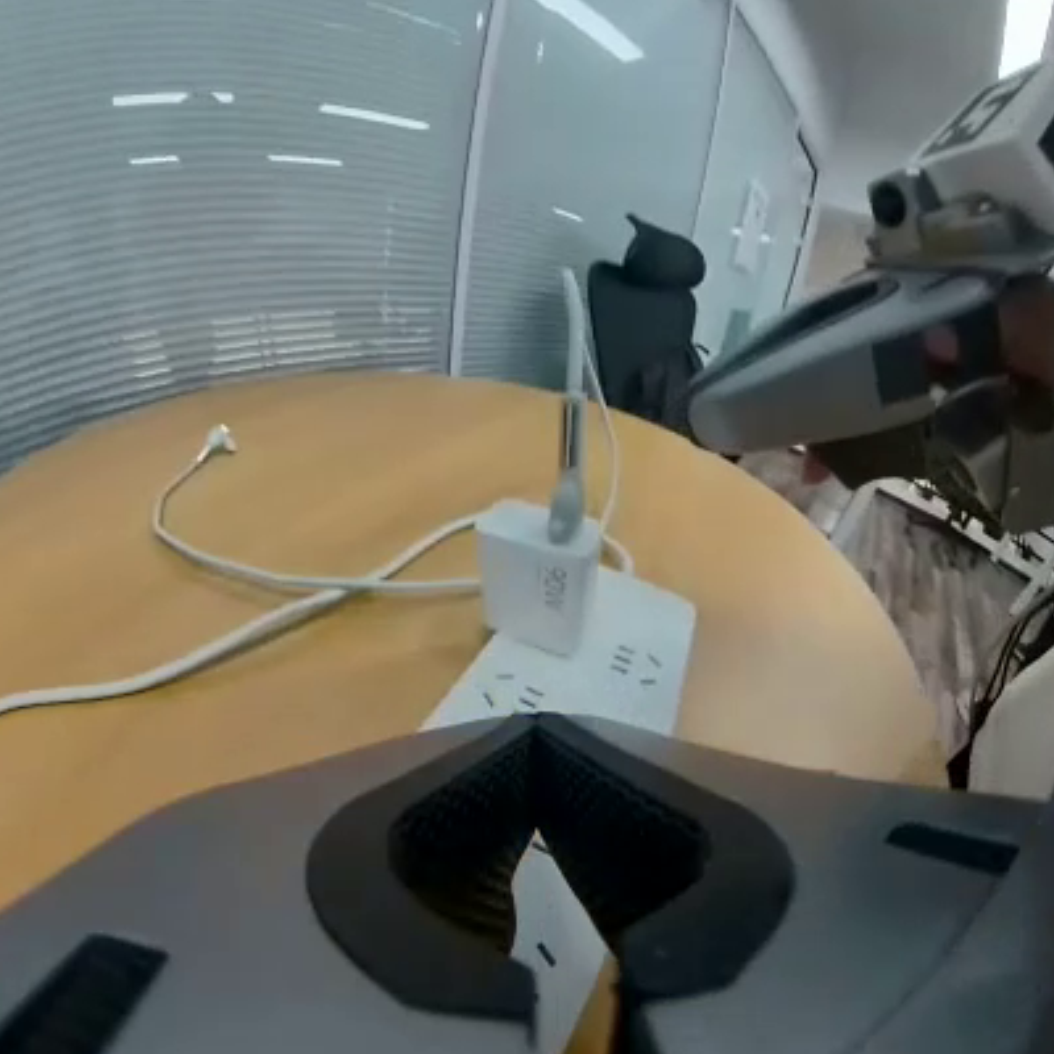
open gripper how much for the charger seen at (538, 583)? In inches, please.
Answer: 1.8
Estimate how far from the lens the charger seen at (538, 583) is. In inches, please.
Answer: 6.0
